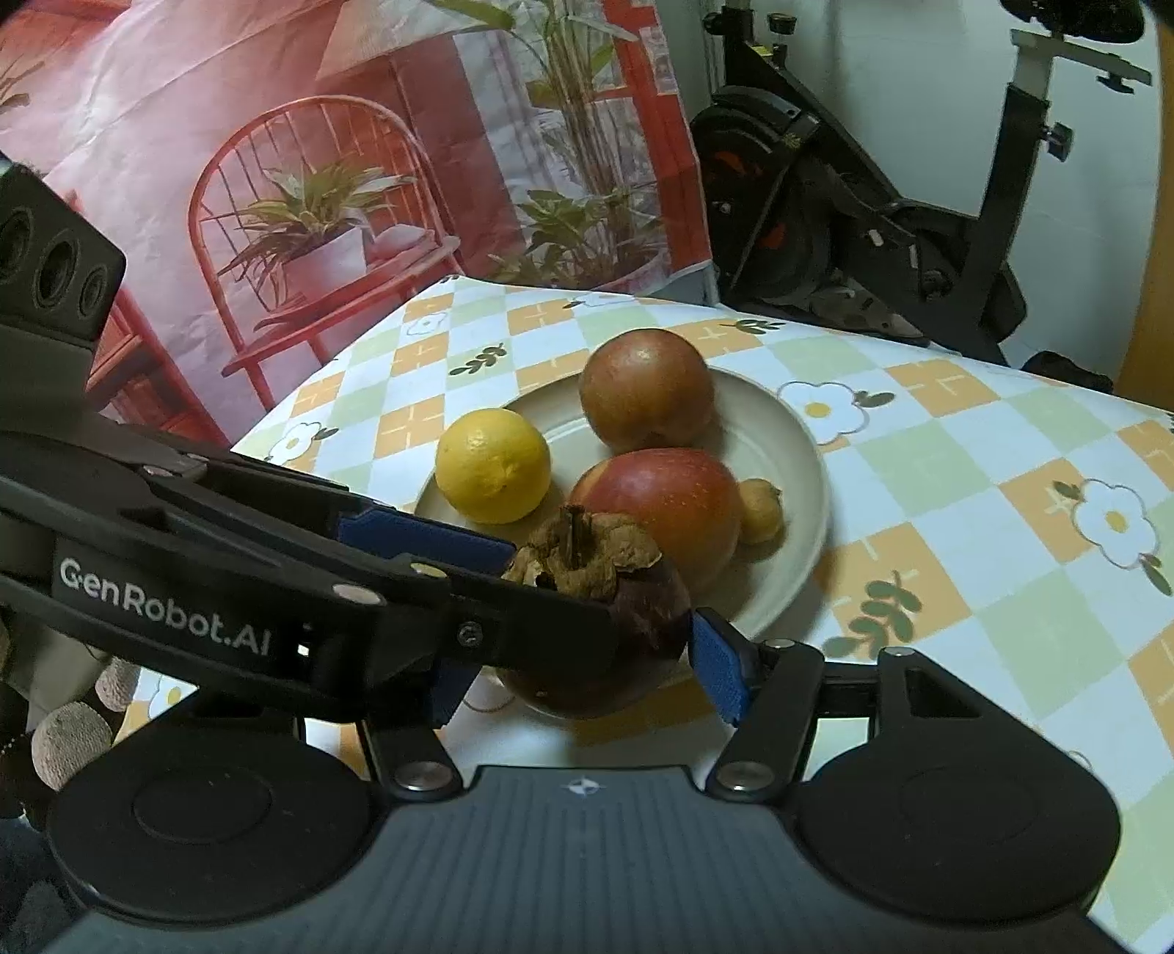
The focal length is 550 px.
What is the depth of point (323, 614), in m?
0.071
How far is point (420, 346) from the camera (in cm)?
46.0
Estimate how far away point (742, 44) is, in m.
0.732
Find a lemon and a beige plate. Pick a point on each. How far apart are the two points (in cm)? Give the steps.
Lemon: pixel (491, 459), depth: about 23.5 cm
Beige plate: pixel (756, 435), depth: about 25.7 cm
Offset across the image: about 12.4 cm
Depth offset = 25.7 - 23.5 = 2.2 cm
Straight-line distance = sqrt(offset across the image^2 + depth offset^2) = sqrt(12.4^2 + 2.2^2) = 12.6 cm
